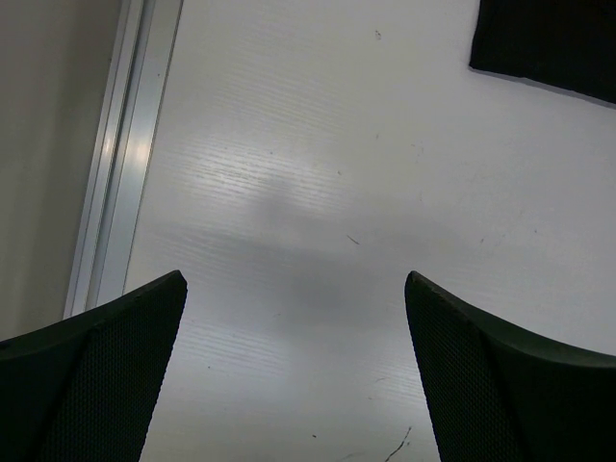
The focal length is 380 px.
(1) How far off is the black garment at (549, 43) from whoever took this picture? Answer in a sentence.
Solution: The black garment at (549, 43) sits about 12.4 inches away.
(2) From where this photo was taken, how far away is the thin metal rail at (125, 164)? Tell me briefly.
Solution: Around 11.6 inches.
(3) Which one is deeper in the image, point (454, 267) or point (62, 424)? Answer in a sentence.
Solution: Point (454, 267) is further away.
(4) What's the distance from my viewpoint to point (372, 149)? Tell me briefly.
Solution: Estimated at 12.3 inches.
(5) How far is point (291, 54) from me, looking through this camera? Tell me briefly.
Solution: About 11.8 inches from the camera.
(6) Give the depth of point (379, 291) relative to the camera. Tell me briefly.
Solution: 12.8 inches from the camera.
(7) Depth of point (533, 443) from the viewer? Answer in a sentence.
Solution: Point (533, 443) sits about 2.6 inches away.
